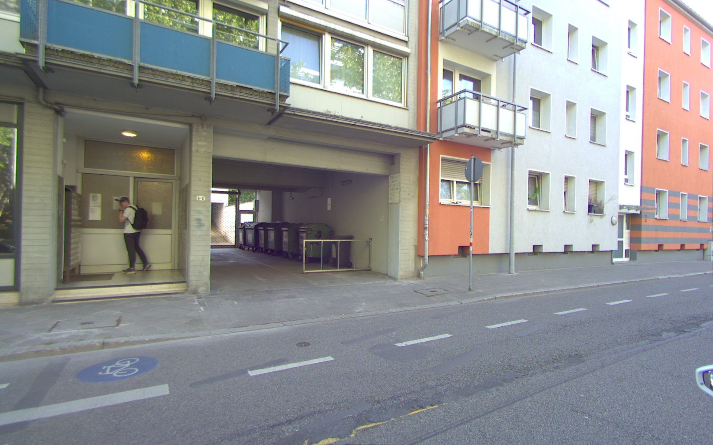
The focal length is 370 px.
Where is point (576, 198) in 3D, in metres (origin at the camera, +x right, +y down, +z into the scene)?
(8.45, -0.99, 14.21)

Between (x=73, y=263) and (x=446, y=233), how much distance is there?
946cm

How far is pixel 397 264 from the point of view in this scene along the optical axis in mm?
10086

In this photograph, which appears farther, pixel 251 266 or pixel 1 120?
pixel 251 266

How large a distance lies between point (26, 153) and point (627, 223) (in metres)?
21.2

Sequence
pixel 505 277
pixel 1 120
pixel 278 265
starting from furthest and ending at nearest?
pixel 278 265, pixel 505 277, pixel 1 120

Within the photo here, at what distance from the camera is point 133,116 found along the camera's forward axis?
7.11 meters

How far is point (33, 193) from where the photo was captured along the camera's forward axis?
6.20m

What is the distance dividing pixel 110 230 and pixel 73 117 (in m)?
2.73

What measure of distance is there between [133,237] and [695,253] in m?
27.1

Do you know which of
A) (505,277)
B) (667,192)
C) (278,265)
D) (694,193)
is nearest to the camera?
(505,277)

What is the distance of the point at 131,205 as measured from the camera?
334 inches

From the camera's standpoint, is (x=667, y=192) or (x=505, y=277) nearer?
(x=505, y=277)

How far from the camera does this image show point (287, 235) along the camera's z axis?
14.5 m

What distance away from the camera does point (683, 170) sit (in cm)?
1930

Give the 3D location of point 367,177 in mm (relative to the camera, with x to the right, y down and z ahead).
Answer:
(264, -1490, 11757)

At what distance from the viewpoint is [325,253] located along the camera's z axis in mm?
13573

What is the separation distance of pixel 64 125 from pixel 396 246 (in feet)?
26.6

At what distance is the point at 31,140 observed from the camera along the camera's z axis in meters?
6.17

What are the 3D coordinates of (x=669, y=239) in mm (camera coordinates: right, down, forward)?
(15684, 675, 18493)

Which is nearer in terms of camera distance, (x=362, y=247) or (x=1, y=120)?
(x=1, y=120)

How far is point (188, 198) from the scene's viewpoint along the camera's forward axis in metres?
7.41

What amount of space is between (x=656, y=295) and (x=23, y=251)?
13.0 m
